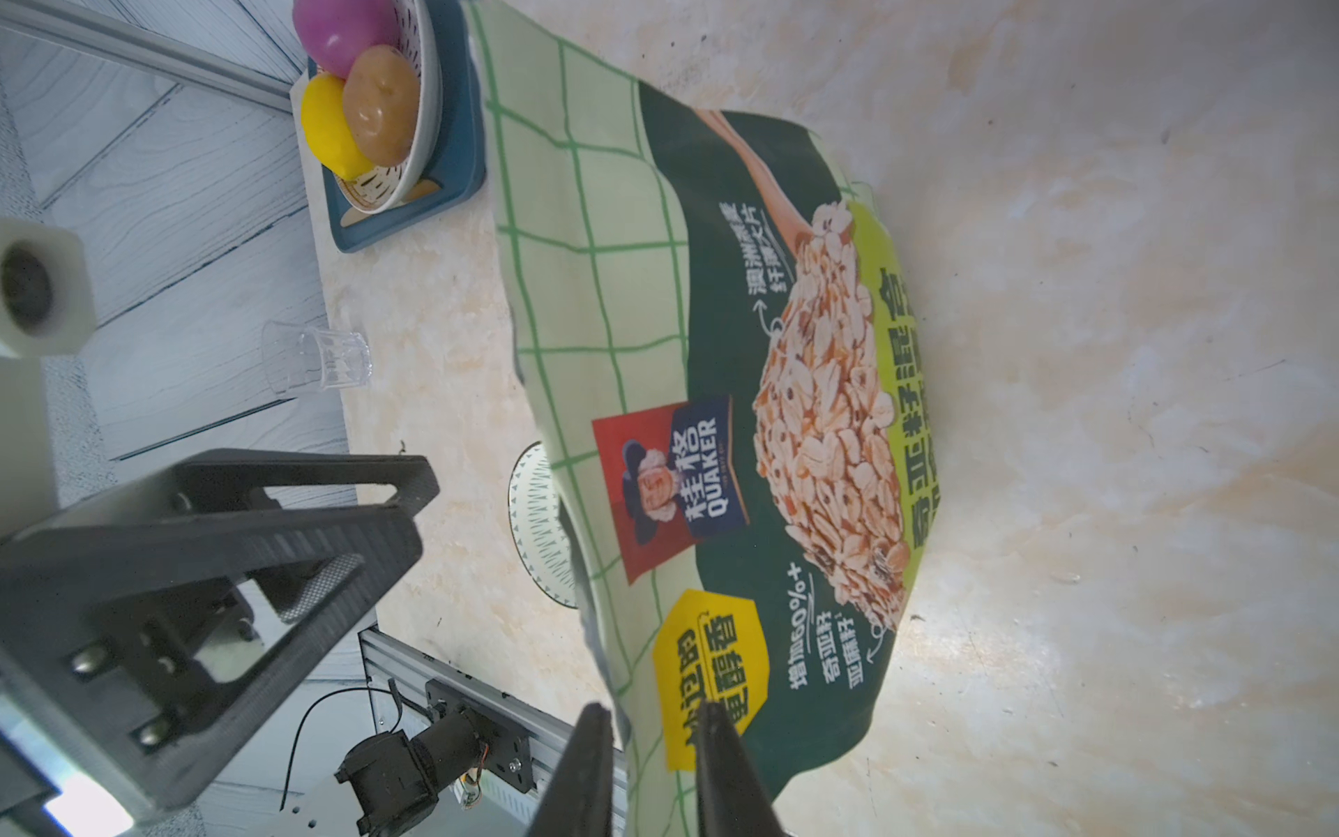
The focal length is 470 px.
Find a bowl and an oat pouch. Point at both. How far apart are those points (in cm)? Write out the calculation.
Bowl: at (379, 190), depth ~ 47.1 cm
Oat pouch: at (718, 358), depth ~ 12.4 cm
Gap across the image ~ 36.9 cm
Depth gap = 47.1 - 12.4 = 34.7 cm
Distance = sqrt(gap across the image**2 + depth gap**2) = sqrt(36.9**2 + 34.7**2) = 50.7 cm
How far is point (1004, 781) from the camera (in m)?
0.25
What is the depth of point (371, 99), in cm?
38.9
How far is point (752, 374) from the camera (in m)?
0.13
